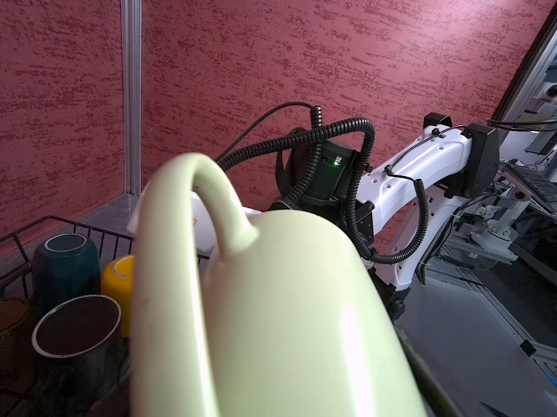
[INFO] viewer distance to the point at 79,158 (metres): 0.608
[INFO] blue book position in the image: Can't see any blue book.
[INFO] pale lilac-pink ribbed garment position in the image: Not in frame.
